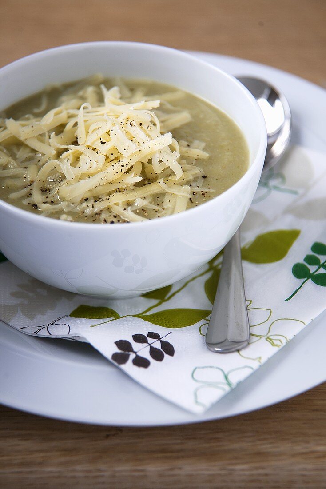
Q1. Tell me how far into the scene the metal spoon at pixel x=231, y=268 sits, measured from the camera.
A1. about 17.5 in

